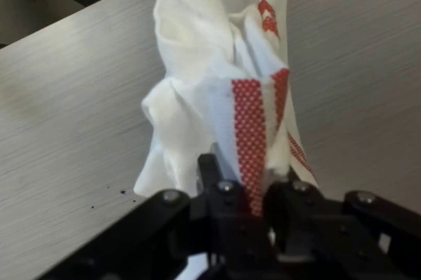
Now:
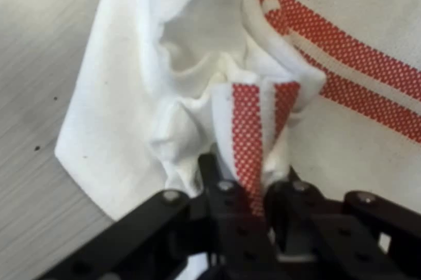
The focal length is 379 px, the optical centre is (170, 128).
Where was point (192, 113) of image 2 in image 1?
moved
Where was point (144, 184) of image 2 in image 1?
hidden
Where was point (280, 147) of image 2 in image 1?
moved
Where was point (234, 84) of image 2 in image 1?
moved
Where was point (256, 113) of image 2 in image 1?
moved
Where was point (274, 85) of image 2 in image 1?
moved
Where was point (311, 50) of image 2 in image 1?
hidden
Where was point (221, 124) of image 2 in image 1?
moved
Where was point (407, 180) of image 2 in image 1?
hidden
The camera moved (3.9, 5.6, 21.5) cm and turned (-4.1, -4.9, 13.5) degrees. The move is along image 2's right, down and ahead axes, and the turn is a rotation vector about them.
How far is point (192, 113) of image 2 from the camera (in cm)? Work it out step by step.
In image 1: it moved, so can't triangulate
Estimated depth ≈ 15.6 cm
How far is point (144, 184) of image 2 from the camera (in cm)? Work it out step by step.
In image 1: hidden, so can't triangulate
Estimated depth ≈ 18.4 cm
